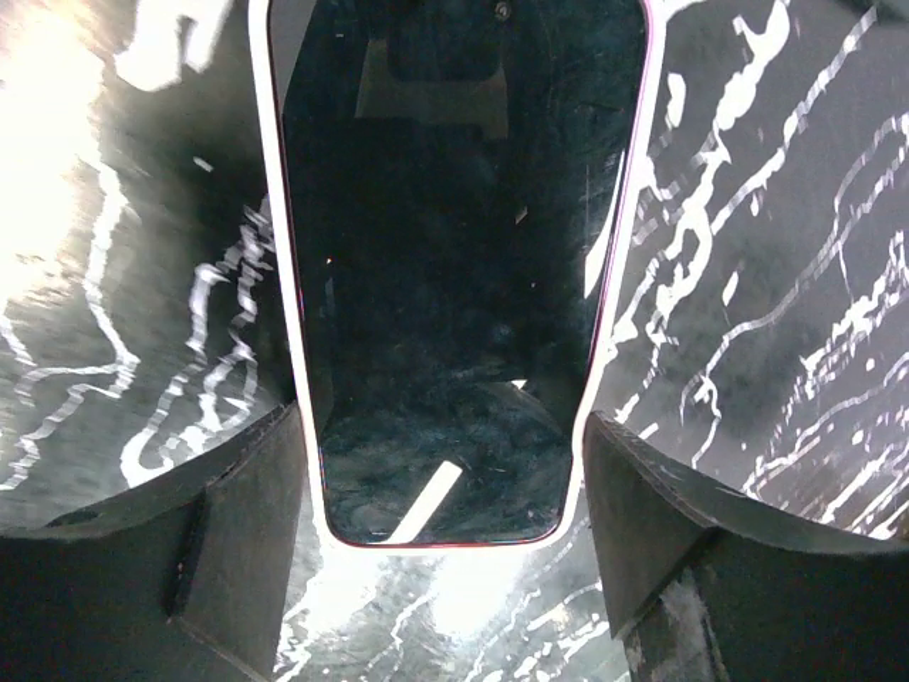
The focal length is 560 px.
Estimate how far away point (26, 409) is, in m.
0.126
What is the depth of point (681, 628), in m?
0.081
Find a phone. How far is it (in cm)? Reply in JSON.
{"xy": [456, 142], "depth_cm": 11.2}
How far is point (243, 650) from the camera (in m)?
0.100
